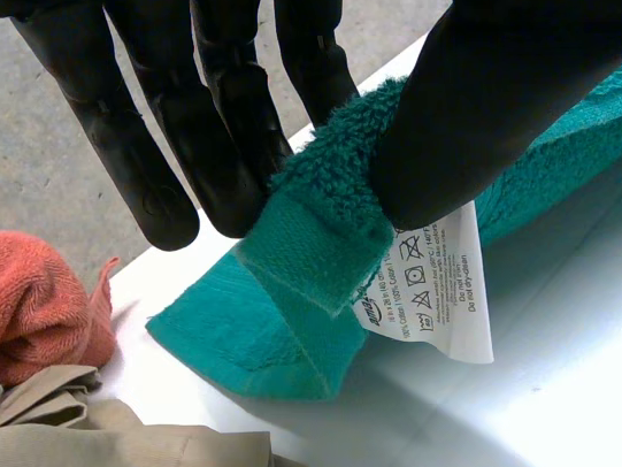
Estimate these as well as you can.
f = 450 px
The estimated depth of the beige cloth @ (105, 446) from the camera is 15.0 cm.
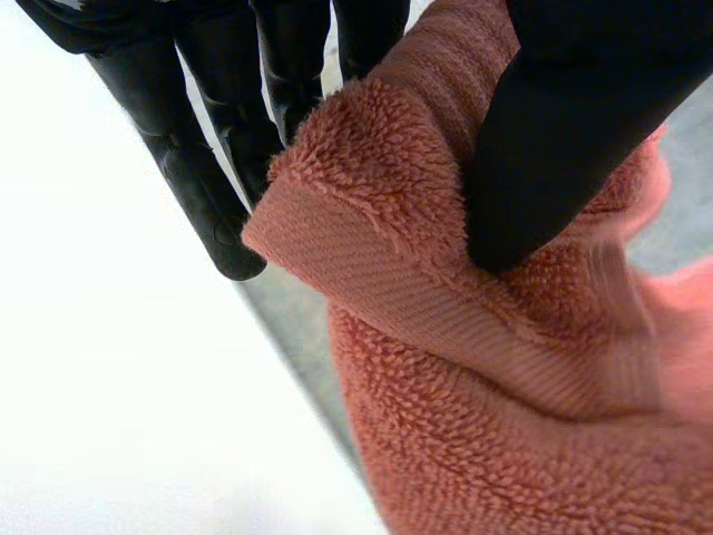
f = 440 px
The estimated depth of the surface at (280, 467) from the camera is 46.3 cm.
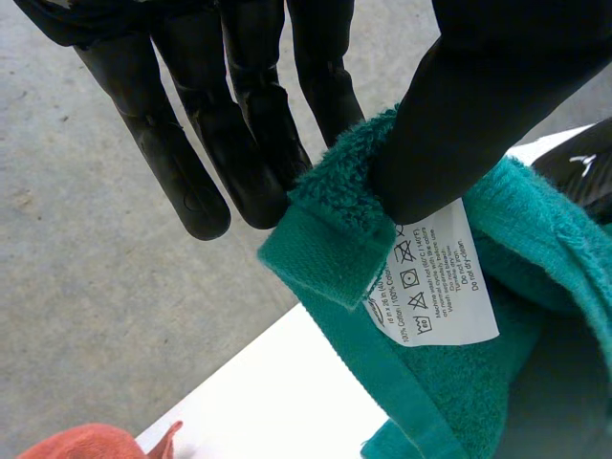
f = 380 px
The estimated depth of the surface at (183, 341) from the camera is 65.4 cm.
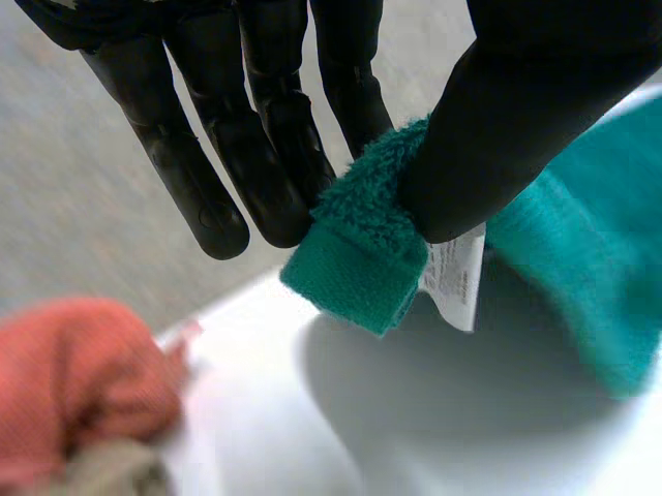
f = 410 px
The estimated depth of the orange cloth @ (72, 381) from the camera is 27.0 cm.
